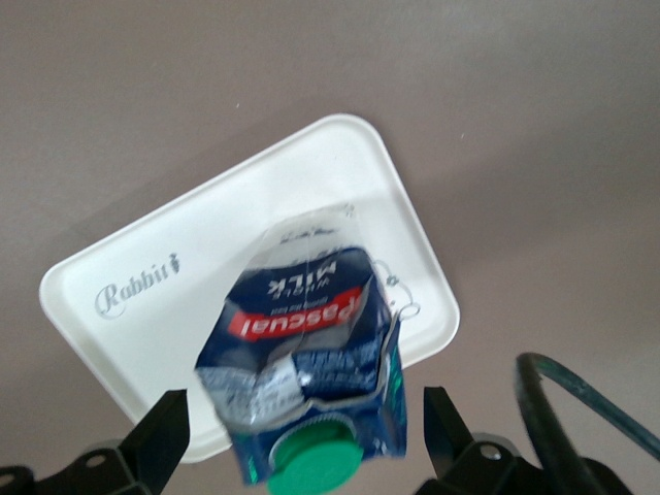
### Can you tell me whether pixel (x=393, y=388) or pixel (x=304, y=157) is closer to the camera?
Pixel (x=393, y=388).

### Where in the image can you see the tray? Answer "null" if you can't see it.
(x=125, y=340)

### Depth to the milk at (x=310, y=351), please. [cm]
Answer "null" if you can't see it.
Roughly 13.8 centimeters.

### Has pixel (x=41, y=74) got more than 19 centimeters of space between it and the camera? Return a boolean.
True

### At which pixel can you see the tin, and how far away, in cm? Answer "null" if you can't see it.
null

